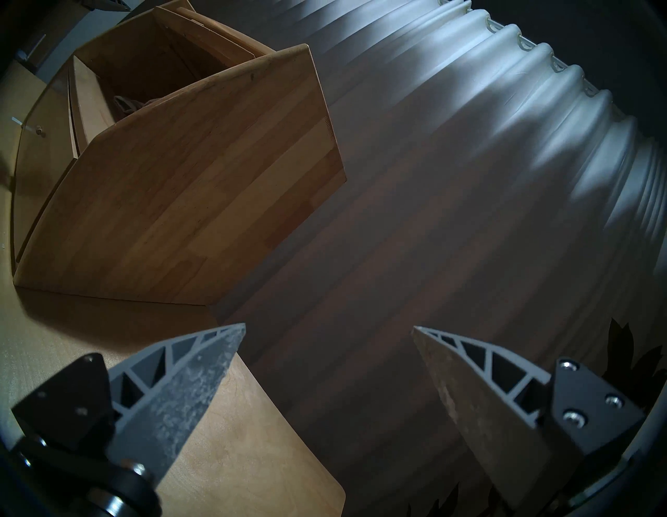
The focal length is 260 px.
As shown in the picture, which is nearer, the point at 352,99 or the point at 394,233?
the point at 394,233

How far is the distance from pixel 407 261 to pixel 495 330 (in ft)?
1.302

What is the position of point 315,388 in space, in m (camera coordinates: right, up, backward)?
(-0.055, -0.496, -0.926)

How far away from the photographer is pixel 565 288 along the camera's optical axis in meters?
0.816

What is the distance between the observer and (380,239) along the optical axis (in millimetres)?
1020

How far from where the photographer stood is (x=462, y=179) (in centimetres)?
101.3

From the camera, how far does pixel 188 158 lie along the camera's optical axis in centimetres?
24.7

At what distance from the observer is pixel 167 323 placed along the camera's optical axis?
373 millimetres

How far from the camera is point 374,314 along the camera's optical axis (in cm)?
95.1

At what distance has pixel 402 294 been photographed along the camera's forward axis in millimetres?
945

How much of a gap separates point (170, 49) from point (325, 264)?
0.832 meters

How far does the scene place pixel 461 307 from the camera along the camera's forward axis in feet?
2.901

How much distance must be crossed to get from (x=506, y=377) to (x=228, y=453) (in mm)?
344

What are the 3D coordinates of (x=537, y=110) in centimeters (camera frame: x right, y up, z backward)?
(101.5, 71.6, -102.6)

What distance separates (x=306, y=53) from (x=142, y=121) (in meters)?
0.179

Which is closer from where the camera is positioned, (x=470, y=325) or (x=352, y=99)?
(x=470, y=325)

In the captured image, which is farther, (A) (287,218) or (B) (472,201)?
(B) (472,201)

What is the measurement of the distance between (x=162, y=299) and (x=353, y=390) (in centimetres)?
74.8

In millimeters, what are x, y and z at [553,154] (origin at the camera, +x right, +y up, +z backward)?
(1011, 462, -964)

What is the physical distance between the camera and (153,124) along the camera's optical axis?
19.6 cm

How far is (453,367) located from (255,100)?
0.289 metres

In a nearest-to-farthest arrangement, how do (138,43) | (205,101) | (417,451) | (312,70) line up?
(205,101) < (312,70) < (138,43) < (417,451)

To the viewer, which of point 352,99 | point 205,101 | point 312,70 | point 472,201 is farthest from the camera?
point 352,99
